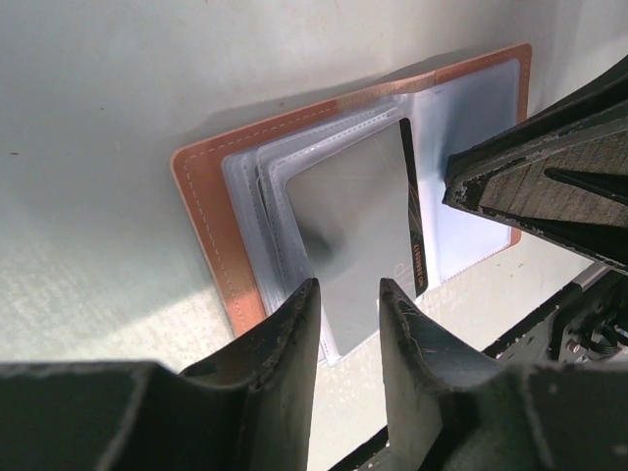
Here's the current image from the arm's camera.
- depth of the surface at [499, 147]
Report lengths in inches.
- 5.9 inches
- Is the surface at [82, 326] in excess of 3 inches from the lens? Answer yes or no.
- yes
- From the camera's point of view, which is nearer: the surface at [517, 101] or the surface at [342, 52]?
- the surface at [342, 52]
- Is the surface at [364, 357] in excess of 4.5 inches from the lens? Answer yes or no.
- yes
- Range to the surface at [354, 376] (inches)?
- 8.5 inches
